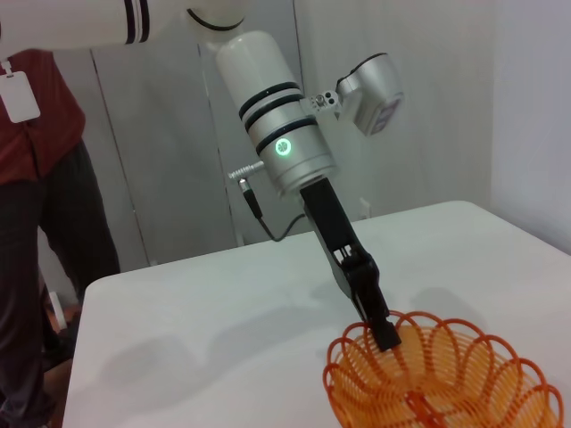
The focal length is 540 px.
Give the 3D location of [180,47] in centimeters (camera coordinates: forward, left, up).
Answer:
(176.3, 35.9, 54.6)

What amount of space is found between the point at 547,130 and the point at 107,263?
1141mm

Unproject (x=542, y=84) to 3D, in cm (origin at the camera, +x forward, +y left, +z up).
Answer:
(69.0, -31.7, 16.7)

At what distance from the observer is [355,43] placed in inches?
51.24

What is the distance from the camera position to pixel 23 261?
3.984ft

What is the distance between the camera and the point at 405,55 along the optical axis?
3.439 ft

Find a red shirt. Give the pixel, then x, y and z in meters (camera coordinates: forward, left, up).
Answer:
(61, 120), at (1.212, 0.512, 0.211)

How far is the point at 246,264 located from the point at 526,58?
460mm

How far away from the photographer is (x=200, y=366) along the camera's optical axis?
1.823ft

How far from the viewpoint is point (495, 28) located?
0.76 m

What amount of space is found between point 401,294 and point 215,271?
0.26 meters

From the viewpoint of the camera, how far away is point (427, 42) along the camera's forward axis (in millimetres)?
954

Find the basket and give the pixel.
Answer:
(437, 375)

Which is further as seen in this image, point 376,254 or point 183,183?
point 183,183

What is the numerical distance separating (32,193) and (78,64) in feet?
2.26

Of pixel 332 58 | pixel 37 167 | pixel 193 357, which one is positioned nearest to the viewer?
pixel 193 357

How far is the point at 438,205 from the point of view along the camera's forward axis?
0.88 m

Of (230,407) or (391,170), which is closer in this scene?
(230,407)

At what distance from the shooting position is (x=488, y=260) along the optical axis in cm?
69.9
